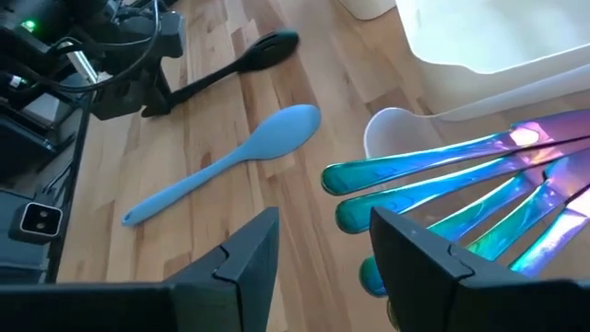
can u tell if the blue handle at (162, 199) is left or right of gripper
left
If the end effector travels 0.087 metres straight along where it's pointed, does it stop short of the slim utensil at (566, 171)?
No.
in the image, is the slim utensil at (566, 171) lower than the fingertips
No.
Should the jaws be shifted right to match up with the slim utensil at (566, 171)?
Yes.
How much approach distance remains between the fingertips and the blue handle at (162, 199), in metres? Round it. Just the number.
0.22
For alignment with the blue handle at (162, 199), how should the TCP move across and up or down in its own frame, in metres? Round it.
left 0.18 / down 0.11
